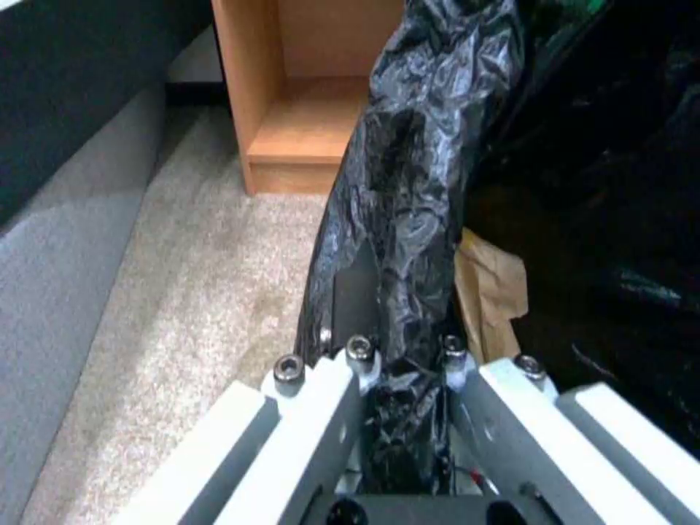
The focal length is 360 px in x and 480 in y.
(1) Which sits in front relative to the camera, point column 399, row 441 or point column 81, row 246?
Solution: point column 399, row 441
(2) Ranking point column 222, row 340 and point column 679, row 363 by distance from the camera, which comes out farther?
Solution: point column 222, row 340
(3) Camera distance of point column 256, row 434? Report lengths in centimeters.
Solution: 7.9cm
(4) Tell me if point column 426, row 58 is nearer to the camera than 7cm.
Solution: no
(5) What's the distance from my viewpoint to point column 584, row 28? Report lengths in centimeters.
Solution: 13.0cm
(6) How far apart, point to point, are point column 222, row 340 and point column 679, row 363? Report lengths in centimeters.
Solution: 45.7cm
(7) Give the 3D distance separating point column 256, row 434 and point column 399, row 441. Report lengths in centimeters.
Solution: 3.9cm
